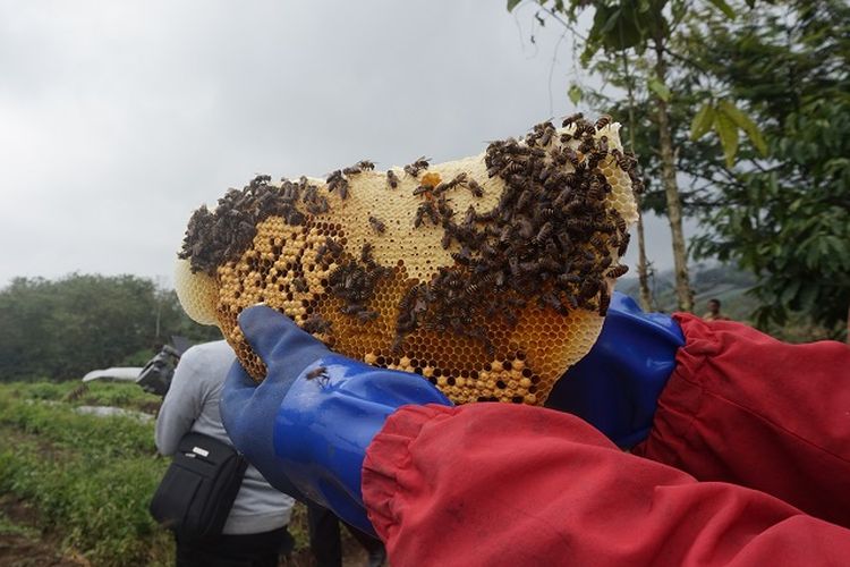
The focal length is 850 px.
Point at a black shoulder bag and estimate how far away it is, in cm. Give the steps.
Location: (198, 487)
Endpoints: (178, 535), (220, 441)
Size in pixels = sqrt((220 - 178)**2 + (535 - 441)**2) = 103 px
Physical size ~ 26.0 cm
Distance = focal length * physical size / size in pixels = 850 * 26.0 / 103 = 214.6 cm
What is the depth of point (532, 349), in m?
1.192
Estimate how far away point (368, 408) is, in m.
1.068
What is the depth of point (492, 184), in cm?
122.1
